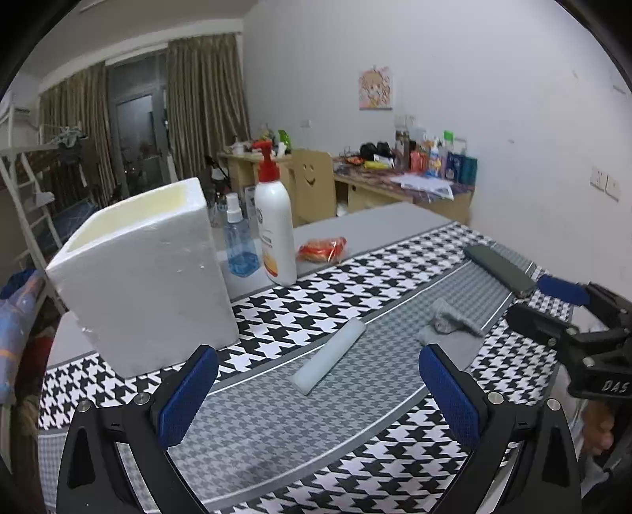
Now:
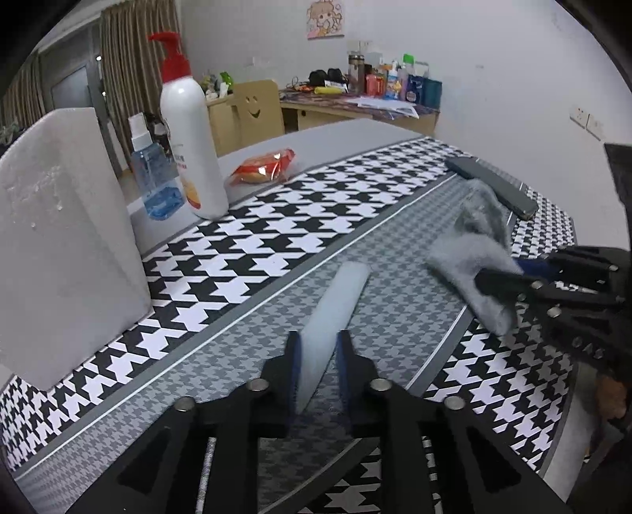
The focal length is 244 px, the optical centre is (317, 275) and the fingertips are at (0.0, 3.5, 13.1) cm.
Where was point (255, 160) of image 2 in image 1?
[316, 243]
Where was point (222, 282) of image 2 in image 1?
[292, 331]
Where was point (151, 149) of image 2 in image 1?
[241, 224]
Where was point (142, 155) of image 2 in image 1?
[234, 226]
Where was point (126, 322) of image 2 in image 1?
[219, 345]
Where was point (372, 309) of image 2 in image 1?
[369, 369]
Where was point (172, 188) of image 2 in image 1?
[253, 255]
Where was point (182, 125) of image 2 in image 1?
[273, 218]
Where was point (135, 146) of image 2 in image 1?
[229, 218]
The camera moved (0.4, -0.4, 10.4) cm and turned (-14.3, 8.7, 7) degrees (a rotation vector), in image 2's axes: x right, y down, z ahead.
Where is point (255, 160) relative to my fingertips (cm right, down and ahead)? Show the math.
Match in image 1: (316, 243)
Lens distortion: too large to triangulate
Depth: about 27.3 cm
Right of the camera: about -7.8 cm
Down from the camera: about -14.4 cm
From the fingertips = (right, down, depth) - fingertips = (-7.8, -14.4, 27.3) - (0.0, 3.5, 13.1) = (-7.8, -17.9, 14.2) cm
Between the fingers? no
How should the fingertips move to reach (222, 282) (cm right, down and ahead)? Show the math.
Match in image 1: (292, 331)
Lens distortion: too large to triangulate
Depth: about 17.6 cm
Right of the camera: about -7.2 cm
Down from the camera: about 0.5 cm
From the fingertips = (right, down, depth) - fingertips = (-7.2, 0.5, 17.6) - (0.0, 3.5, 13.1) = (-7.2, -3.0, 4.5) cm
Between the fingers? no
